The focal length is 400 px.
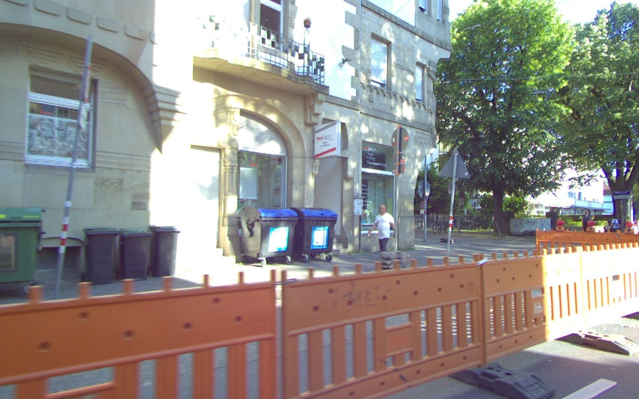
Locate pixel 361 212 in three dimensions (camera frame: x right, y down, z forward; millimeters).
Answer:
(1589, 475, 15529)

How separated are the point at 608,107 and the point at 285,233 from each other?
87.9 ft

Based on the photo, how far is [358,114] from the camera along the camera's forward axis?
14296 mm

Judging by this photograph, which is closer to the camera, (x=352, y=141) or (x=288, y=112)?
(x=288, y=112)

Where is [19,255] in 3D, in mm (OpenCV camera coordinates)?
(-4809, 867, 6354)

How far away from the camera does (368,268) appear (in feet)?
32.9

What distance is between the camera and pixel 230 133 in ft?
35.6

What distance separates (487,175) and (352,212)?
13.8 meters

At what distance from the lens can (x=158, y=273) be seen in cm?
850

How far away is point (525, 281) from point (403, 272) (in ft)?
17.9

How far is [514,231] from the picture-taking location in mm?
27129

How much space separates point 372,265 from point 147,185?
5.90 m

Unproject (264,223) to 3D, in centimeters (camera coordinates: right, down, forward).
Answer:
(-139, 57, 1007)

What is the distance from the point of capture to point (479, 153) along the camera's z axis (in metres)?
25.2

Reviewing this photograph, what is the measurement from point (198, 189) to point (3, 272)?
481 cm

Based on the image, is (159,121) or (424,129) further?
(424,129)

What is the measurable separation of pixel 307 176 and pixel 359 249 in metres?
3.39

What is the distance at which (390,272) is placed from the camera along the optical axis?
962 cm

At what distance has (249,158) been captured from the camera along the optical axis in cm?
1260

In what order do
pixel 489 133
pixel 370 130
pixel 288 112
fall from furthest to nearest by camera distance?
pixel 489 133 → pixel 370 130 → pixel 288 112

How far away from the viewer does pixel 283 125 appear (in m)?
12.0

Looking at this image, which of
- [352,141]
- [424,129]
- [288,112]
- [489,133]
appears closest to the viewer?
[288,112]
